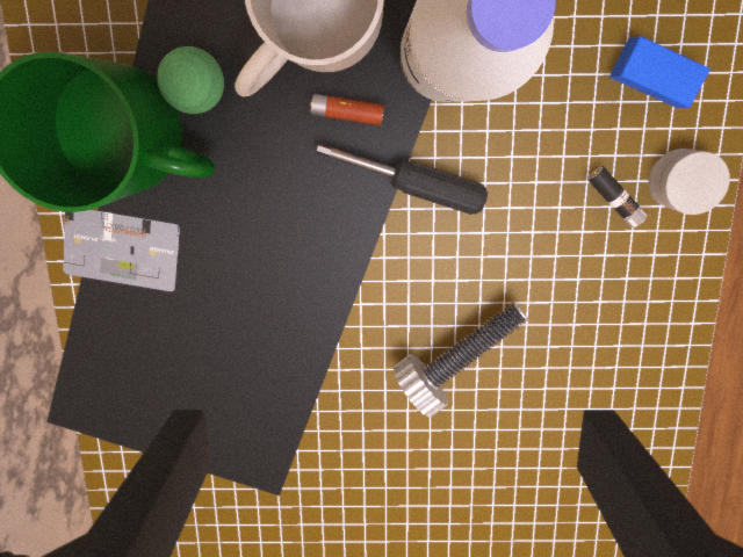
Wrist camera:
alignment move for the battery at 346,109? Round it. left: 0.03 meters / up: 0.08 meters
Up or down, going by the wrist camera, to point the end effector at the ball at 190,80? up
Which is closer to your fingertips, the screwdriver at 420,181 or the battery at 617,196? the screwdriver
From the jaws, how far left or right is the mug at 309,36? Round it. left: 0.05 meters
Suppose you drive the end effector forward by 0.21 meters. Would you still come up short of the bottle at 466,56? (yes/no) no
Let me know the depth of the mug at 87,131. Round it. approximately 0.42 meters
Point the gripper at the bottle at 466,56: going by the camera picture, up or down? up
